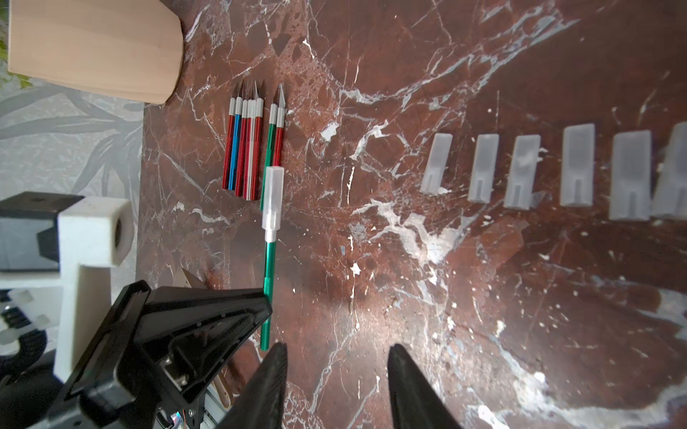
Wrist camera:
* **camera-to-spot at pixel x=324, y=59 distance:** 24 cm
* **the spot at pixel x=193, y=377 depth:** 17 cm
* **the spot at pixel x=395, y=177 or the spot at pixel x=224, y=107 farther away:** the spot at pixel x=224, y=107
* **the spot at pixel x=315, y=143 depth value:** 25 cm
* **straight-line distance the spot at pixel x=324, y=59 to the spot at pixel x=193, y=377:** 27 cm
* **the spot at pixel x=251, y=304 depth:** 18 cm
